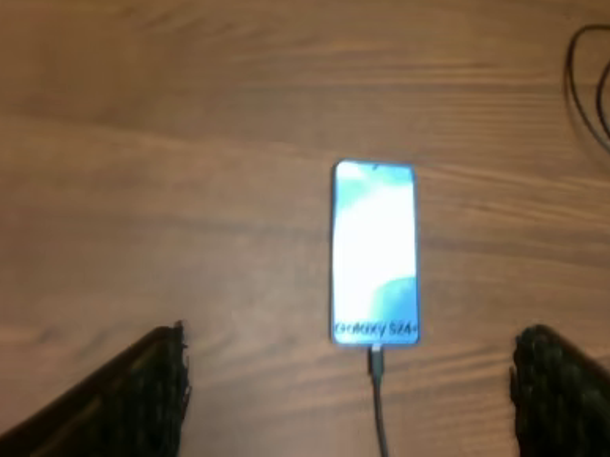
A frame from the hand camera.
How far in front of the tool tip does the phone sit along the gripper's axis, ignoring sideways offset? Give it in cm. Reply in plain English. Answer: 28.4 centimeters ahead.
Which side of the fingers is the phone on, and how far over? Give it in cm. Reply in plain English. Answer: My estimate is 3.5 centimeters right.
